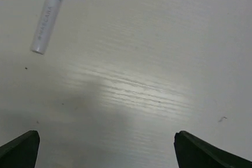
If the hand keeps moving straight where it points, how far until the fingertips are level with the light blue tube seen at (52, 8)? Approx. 138 mm.
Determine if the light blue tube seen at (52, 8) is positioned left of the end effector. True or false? True.
